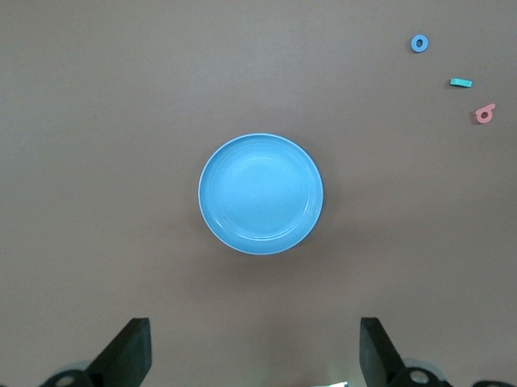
Quick one: fingertip distance to the blue plate at x=260, y=193? Roughly is fine.

Approximately 42 cm

